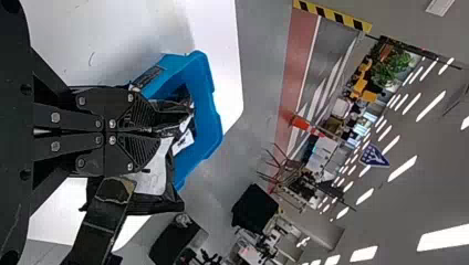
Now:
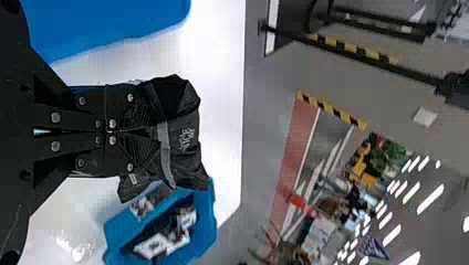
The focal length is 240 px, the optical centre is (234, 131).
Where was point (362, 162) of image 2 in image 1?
[363, 80]
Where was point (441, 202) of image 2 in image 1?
[441, 107]
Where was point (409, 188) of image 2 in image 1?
[409, 100]
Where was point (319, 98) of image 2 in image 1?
[318, 4]
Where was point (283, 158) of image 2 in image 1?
[283, 80]
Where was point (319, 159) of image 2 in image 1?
[319, 80]
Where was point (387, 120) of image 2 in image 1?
[395, 18]
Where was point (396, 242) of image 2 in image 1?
[395, 150]
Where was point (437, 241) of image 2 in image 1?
[434, 143]
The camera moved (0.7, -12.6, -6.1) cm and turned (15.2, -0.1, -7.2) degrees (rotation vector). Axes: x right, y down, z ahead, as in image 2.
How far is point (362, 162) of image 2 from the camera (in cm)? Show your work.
In image 1: (363, 80)
Lens distortion: small
Corrected for the turn = (363, 80) rotated by (-15.2, 0.1, 7.2) degrees = (363, 161)
Shift in x = 363 - 362 = 1 px, too small to triangulate
Depth by eye ~ 920.4 cm
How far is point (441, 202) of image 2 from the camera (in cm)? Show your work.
In image 1: (441, 107)
Lens distortion: small
Corrected for the turn = (441, 107) rotated by (-15.2, 0.1, 7.2) degrees = (444, 198)
Shift in y = 198 - 202 = -4 px, too small to triangulate
Depth by eye ~ 520.6 cm
